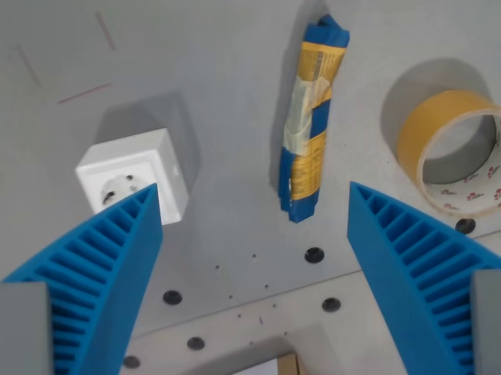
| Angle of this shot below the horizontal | 65° |
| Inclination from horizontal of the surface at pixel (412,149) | 90° |
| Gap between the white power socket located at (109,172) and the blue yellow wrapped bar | 0.074 meters |
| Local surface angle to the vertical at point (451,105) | 1° |
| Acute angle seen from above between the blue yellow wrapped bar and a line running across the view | 85° |
